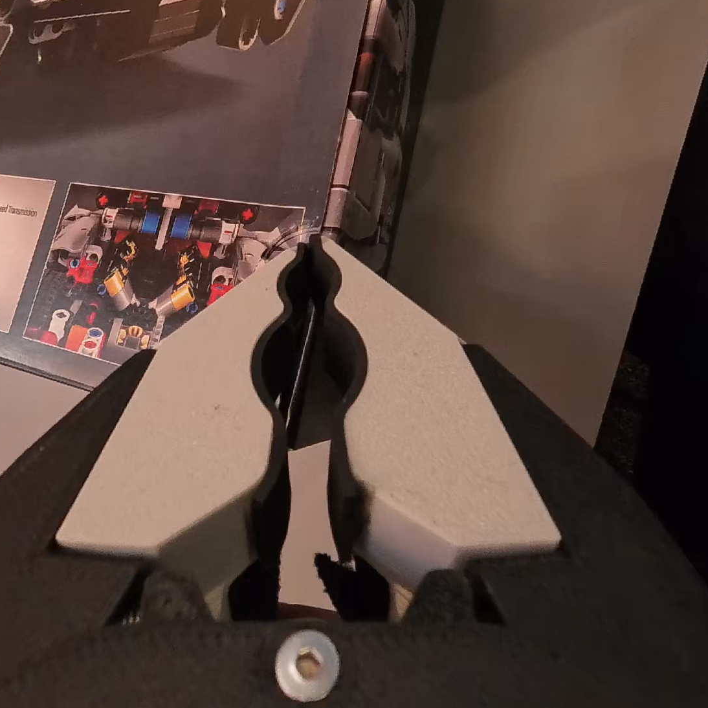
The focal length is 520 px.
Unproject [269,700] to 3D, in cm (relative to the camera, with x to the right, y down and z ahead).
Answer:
(-0.8, 3.1, 5.0)

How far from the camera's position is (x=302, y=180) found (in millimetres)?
151

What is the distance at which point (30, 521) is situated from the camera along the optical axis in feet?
0.213

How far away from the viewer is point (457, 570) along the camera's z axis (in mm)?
66

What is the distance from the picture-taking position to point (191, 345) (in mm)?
94

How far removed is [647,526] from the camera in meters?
0.072

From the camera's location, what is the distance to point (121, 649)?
52mm

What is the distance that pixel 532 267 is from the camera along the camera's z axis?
196mm

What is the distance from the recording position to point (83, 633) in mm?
56

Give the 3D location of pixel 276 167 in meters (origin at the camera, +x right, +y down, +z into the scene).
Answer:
(-0.025, -0.058, 0.154)

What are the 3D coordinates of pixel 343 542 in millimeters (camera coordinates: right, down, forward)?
(-2, 27, 80)

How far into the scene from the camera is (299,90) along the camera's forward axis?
153 mm
